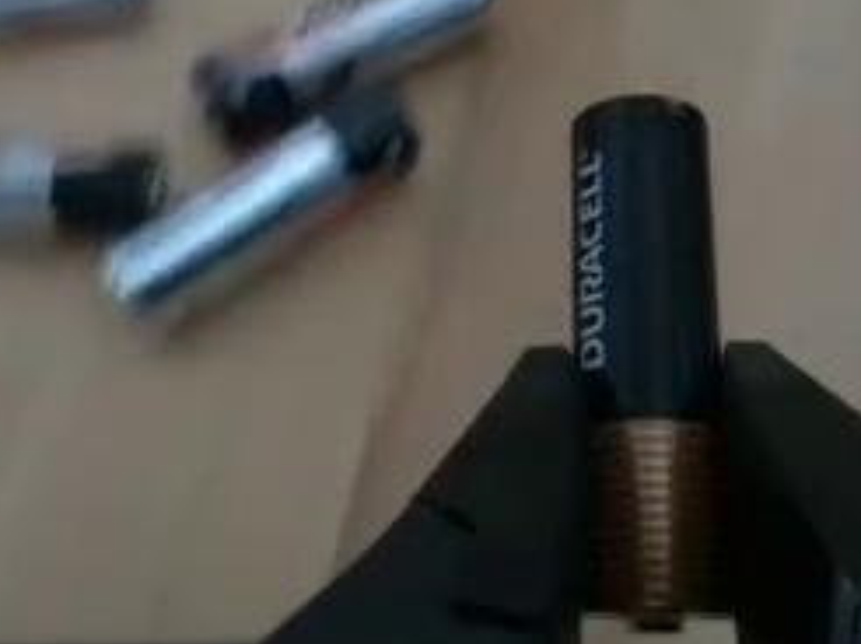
### how long is the black-and-copper battery at (649, 327) actually, not in the image
approximately 5.0cm

### Teleop here, how wide is the black-and-copper battery at (649, 327) so I can set the jaws?
approximately 1.2cm

### Hey, which is nearer the camera, the black-and-silver Energizer battery at (407, 12) or the black-and-copper battery at (649, 327)?
the black-and-copper battery

